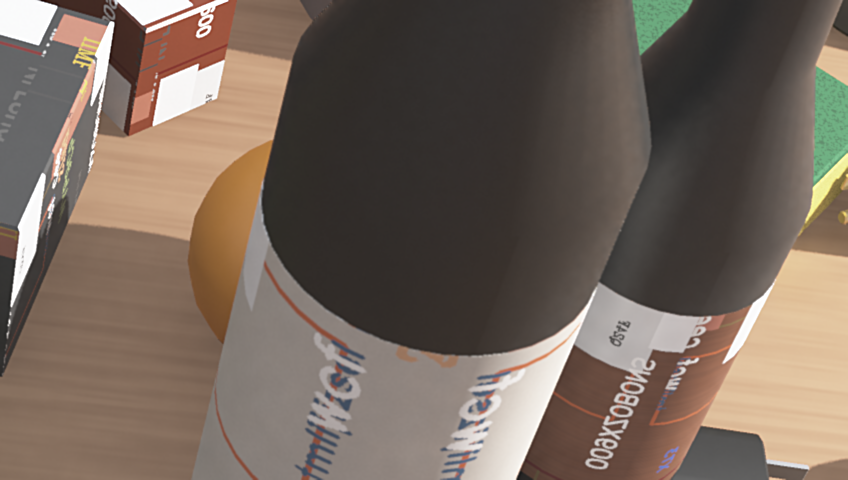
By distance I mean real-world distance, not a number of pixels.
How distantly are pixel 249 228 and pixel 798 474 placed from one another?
18.3cm

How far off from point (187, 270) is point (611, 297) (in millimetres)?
175

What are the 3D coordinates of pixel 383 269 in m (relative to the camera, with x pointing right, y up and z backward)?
(-0.008, -0.006, -0.399)

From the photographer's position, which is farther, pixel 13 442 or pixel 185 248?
pixel 185 248

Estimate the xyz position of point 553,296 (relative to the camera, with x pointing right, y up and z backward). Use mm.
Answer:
(26, -11, -410)

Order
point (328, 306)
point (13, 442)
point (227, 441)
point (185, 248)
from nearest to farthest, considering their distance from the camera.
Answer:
point (328, 306)
point (227, 441)
point (13, 442)
point (185, 248)

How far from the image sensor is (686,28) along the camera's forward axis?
1.511 feet

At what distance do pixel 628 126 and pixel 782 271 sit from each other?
0.29 m

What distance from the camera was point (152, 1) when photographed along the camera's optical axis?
631 mm

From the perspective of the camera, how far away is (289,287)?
16.55 inches

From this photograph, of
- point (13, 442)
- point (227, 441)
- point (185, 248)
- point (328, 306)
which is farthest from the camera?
point (185, 248)

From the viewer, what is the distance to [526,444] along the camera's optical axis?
463 mm

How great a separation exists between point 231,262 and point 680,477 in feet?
0.47

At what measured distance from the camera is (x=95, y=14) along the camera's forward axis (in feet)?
2.09

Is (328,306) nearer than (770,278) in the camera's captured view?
Yes

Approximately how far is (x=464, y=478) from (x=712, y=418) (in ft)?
0.64

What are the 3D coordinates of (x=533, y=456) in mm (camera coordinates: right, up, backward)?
(29, -57, -535)

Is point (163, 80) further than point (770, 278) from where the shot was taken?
Yes

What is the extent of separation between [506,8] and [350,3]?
0.04 m

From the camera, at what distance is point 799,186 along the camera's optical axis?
47.6 centimetres

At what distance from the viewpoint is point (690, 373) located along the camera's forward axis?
50.5 cm

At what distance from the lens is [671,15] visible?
0.70m

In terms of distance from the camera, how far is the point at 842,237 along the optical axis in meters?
0.70
